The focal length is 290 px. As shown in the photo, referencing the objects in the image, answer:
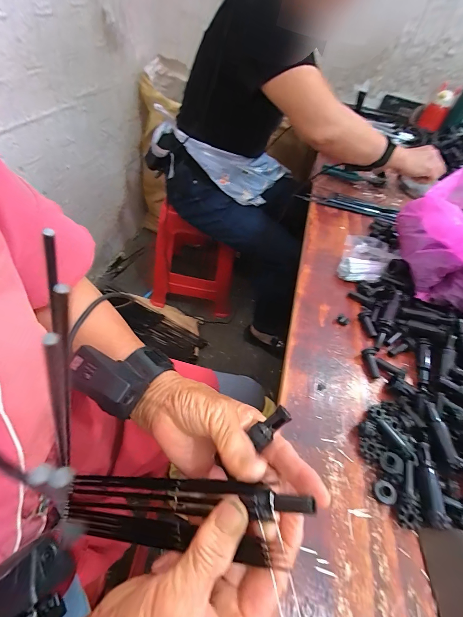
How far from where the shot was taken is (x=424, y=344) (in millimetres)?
377

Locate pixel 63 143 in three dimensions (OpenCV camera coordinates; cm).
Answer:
(-51.8, -51.1, 88.7)

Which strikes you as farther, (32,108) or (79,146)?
(79,146)

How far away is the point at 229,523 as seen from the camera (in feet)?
0.568

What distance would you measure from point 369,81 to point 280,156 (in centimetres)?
43.1

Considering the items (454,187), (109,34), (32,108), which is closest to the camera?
(454,187)

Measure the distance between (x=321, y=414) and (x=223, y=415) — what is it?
14.9 centimetres

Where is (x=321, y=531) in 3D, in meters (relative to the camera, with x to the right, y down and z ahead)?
(0.077, 0.191, 0.246)

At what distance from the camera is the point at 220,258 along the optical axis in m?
1.101

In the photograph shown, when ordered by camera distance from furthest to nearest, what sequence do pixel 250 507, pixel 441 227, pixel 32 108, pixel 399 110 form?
pixel 399 110, pixel 32 108, pixel 441 227, pixel 250 507

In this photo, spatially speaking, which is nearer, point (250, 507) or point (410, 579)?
point (250, 507)

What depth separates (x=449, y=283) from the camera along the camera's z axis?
393 millimetres

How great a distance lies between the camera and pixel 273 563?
0.539 ft

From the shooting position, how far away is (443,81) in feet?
3.364

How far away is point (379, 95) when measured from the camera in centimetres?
114.2

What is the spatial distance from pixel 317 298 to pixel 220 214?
54.8 cm

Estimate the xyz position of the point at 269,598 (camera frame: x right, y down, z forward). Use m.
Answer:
(0.022, 0.164, 0.163)

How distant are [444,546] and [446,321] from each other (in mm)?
249

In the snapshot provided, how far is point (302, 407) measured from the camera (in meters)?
0.318

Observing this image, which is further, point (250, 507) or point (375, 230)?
point (375, 230)

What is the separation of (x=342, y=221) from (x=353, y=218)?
3.3 centimetres

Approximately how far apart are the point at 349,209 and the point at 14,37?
0.889 metres

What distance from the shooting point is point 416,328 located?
39.1cm
